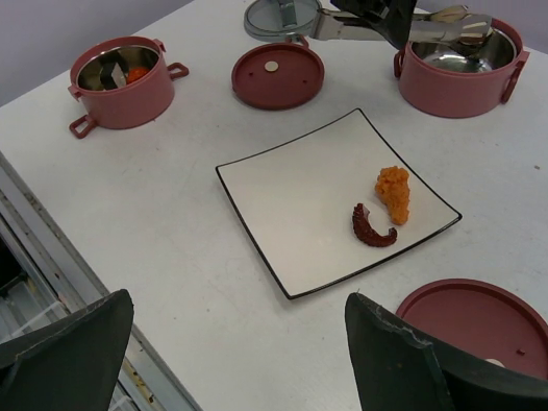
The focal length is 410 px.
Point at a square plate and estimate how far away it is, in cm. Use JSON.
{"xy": [294, 193], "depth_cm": 50.6}
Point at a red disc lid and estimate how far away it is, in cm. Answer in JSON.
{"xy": [477, 317], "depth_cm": 40.0}
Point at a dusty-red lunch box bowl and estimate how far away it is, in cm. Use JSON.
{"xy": [109, 96], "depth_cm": 58.0}
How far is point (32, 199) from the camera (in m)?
0.58
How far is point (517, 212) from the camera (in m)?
0.47
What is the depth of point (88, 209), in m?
0.55
